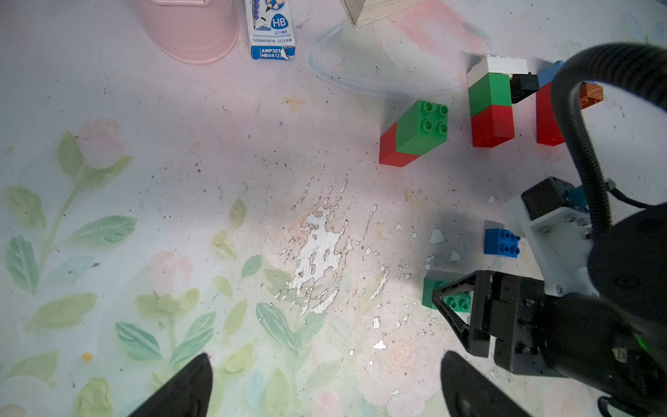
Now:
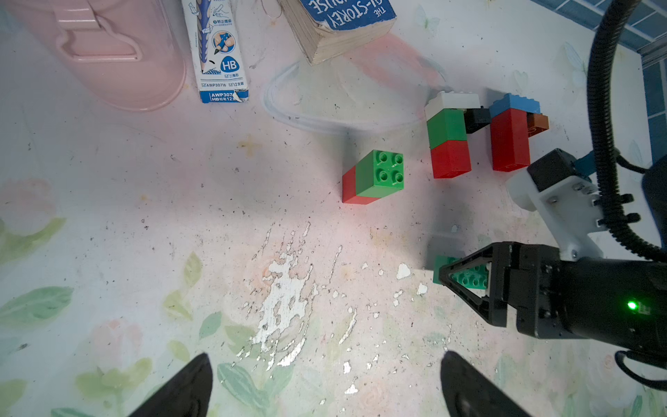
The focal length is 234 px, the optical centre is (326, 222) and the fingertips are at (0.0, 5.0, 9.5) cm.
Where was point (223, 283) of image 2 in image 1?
[264, 229]
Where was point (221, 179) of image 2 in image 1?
[266, 132]
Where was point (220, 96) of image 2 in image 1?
[269, 52]
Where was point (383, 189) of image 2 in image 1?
[425, 143]
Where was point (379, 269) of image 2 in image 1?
[413, 232]
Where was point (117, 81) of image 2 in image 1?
[184, 28]
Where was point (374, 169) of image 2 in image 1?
[419, 118]
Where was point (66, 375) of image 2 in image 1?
[128, 294]
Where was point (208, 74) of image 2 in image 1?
[259, 30]
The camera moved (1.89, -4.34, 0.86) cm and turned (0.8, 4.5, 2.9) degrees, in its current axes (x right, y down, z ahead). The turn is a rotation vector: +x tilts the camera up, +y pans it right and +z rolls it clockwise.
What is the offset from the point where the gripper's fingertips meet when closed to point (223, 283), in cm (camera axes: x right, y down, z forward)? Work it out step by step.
Same point in image 1: (264, 229)
Lens distortion: small, but non-square pixels can throw off triangulation
Estimated depth ≈ 23.6 cm
Right of the camera ≈ -10.3 cm
Down from the camera ≈ 5.7 cm
Offset = (right, down, depth) - fingertips = (-10.3, 5.7, 23.6) - (0.0, 5.0, 9.5) = (-10.3, 0.7, 14.1) cm
Would the fingertips close on that exact spot? no
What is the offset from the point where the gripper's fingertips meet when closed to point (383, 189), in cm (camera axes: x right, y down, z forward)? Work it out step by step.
Same point in image 1: (425, 143)
Lens distortion: small
Corrected for the turn = (425, 143) rotated by (-0.8, -4.5, -2.9) degrees = (400, 145)
Shift in y = 145 - 189 = -44 px
Pixels from centre = 145 - 222 = -77 px
Depth = (focal length * move down - pixels from centre * move ahead) / shift = (234 * (-4.34) - (-77) * 0.86) / (-44) = (-1015.56 - (-66.22)) / (-44) = -949.34 / (-44) = 21.6 cm
Right of the camera ≈ 5.3 cm
Down from the camera ≈ -2.8 cm
Offset = (right, down, depth) - fingertips = (5.3, -2.8, 21.6) - (0.0, 5.0, 9.5) = (5.3, -7.8, 12.1) cm
Would the fingertips close on that exact spot? no
